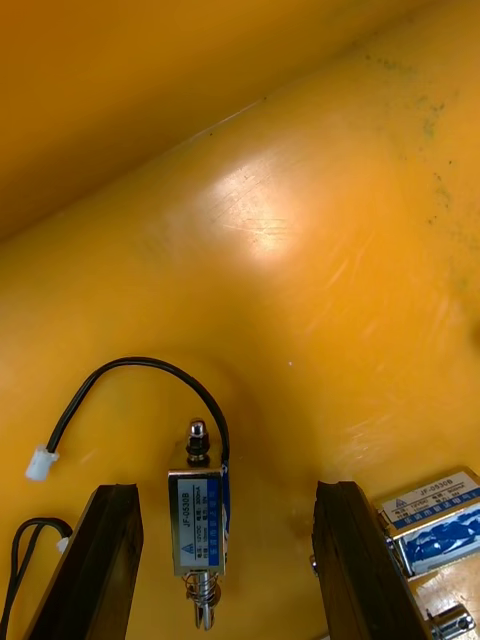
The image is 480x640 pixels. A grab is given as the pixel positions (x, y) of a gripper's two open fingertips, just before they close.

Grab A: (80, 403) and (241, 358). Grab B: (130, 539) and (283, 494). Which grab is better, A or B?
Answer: B

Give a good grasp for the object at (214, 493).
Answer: [[132, 501], [276, 479]]

